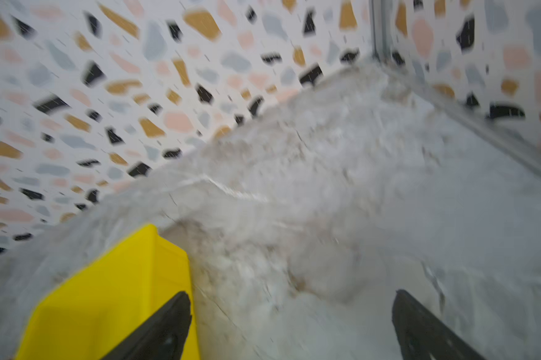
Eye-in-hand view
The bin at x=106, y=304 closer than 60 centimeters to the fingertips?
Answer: yes
